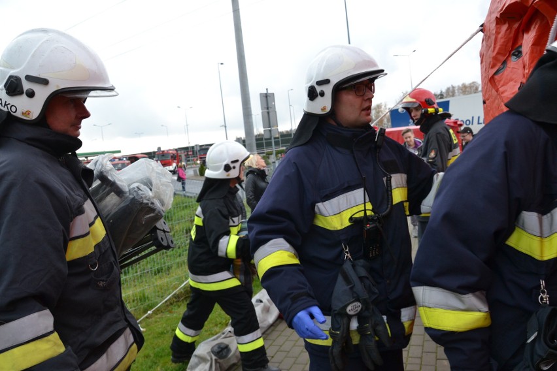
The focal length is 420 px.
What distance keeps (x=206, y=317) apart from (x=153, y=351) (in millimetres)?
909

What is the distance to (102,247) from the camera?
1918 millimetres

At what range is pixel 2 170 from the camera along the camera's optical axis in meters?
1.53

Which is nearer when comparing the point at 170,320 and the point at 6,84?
the point at 6,84

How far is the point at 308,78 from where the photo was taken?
2412 millimetres

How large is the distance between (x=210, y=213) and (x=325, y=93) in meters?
1.84

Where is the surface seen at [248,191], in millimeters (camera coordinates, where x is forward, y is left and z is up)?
(6578, 470, -88)

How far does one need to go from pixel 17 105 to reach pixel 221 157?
8.23 ft

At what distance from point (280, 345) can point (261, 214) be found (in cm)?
283

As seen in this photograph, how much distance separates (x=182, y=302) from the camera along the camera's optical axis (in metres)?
6.11

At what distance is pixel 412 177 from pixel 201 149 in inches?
2249

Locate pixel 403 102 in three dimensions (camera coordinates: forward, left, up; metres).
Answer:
(5.87, -1.76, 1.17)

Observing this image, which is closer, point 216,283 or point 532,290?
point 532,290

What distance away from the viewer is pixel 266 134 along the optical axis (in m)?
9.18

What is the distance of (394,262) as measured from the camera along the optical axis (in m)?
2.16

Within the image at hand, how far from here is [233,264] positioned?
4.00m

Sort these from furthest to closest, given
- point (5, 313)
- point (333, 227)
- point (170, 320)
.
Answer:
1. point (170, 320)
2. point (333, 227)
3. point (5, 313)

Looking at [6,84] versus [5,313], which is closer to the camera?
[5,313]

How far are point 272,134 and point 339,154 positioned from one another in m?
7.07

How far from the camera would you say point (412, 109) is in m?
5.89

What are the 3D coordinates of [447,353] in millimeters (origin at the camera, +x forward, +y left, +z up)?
(1565, -635, -633)

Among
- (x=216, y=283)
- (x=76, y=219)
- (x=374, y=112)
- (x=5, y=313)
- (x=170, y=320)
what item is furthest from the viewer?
(x=374, y=112)

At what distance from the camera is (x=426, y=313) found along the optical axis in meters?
1.59
